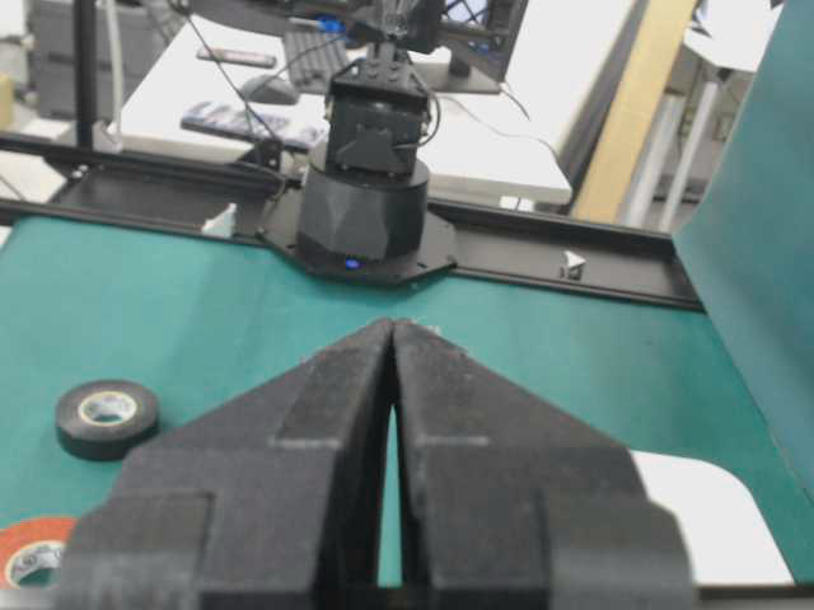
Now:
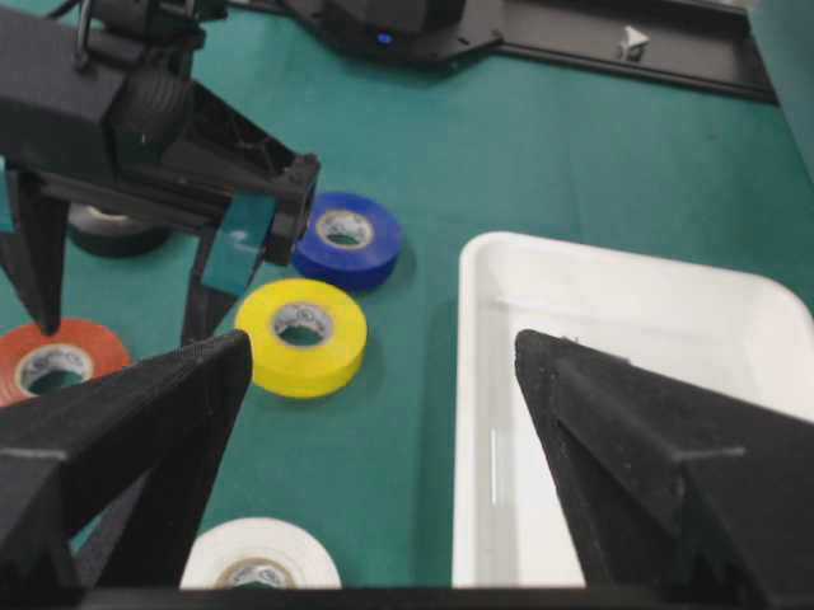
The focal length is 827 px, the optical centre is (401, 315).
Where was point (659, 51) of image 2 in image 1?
[596, 271]
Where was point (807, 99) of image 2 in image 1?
[728, 307]
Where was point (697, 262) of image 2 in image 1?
[643, 452]
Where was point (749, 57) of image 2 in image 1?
[676, 274]
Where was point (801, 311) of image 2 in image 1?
[742, 489]
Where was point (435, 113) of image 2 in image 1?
hidden
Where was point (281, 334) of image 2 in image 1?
hidden
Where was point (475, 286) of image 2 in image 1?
hidden
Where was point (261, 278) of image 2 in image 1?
hidden
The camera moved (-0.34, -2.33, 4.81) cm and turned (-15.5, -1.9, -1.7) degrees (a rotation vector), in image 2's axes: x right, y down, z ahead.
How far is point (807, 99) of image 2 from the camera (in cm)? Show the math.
Match in image 1: (728, 307)
Lens distortion: small
Without the rotation = (728, 307) rotated by (15.5, 1.9, 1.7) degrees = (777, 86)
Disparity in x = 777 - 807 = -30 px
Pixels from centre = 777 - 401 = 376 px
Depth = (focal length · move right - pixels from centre · move ahead) / disparity = (827 · (-0.34) - 376 · 4.81) / (-30) = (-281.18 - 1808.56) / (-30) = -2089.74 / (-30) = 69.7 cm
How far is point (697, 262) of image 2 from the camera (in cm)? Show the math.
Match in image 1: (643, 452)
Lens distortion: small
Without the rotation = (643, 452) rotated by (15.5, 1.9, 1.7) degrees = (670, 235)
Disparity in x = 670 - 697 = -27 px
Pixels from centre = 670 - 401 = 269 px
Depth = (focal length · move right - pixels from centre · move ahead) / disparity = (827 · (-0.34) - 269 · 4.81) / (-27) = (-281.18 - 1293.89) / (-27) = -1575.07 / (-27) = 58.3 cm
